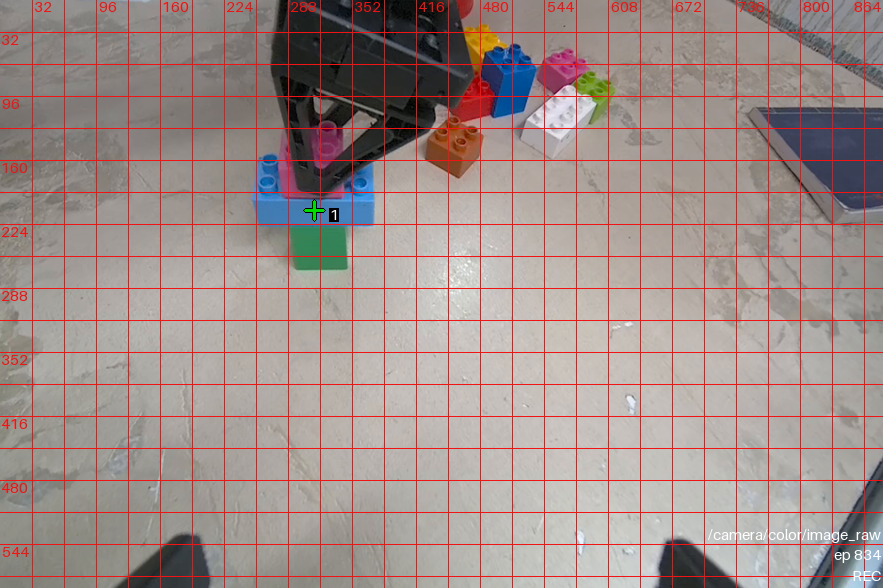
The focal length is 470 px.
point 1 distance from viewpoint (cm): 25
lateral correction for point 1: left
